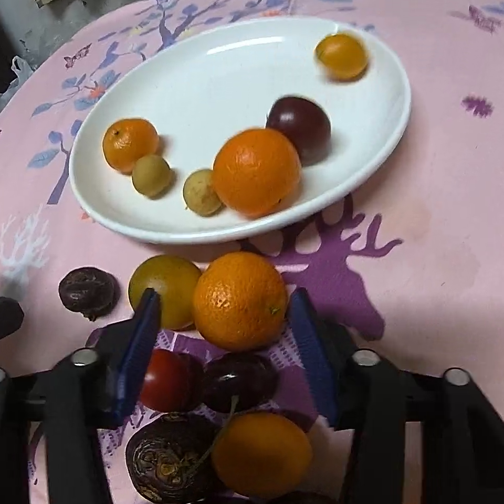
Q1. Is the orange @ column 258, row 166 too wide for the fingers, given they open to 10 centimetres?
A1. no

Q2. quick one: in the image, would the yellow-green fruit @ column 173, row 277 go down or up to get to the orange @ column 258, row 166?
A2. up

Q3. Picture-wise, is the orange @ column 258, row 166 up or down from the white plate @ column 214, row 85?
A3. down

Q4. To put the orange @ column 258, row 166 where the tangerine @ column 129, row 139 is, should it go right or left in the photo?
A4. left

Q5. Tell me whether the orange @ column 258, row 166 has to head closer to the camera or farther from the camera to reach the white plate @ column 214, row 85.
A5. farther

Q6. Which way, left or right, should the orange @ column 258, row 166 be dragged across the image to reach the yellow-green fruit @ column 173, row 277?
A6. left

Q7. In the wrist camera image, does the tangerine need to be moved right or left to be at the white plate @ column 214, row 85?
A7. right

